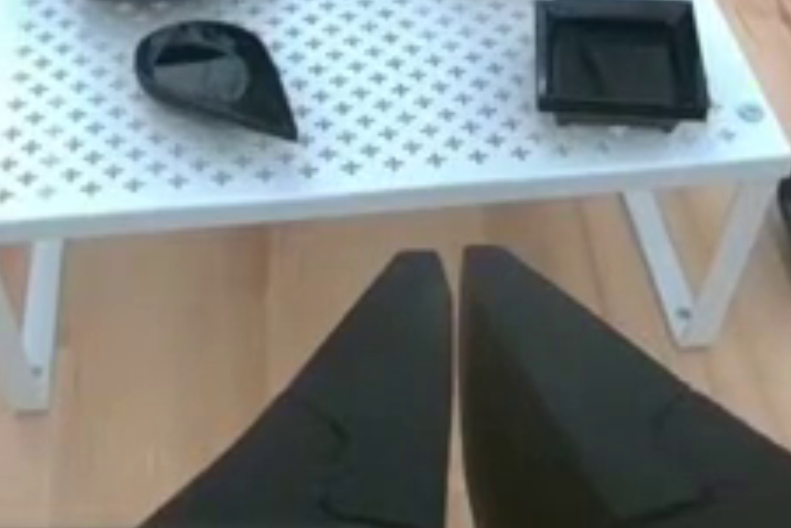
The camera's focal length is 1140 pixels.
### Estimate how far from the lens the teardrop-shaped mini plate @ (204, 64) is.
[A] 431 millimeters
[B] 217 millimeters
A

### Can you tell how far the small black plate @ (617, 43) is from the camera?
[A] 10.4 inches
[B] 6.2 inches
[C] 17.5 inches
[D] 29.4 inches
C

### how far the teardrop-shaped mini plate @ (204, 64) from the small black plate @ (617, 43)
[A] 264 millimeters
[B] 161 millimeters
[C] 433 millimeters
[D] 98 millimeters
B

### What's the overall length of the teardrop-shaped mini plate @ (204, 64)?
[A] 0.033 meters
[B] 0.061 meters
B

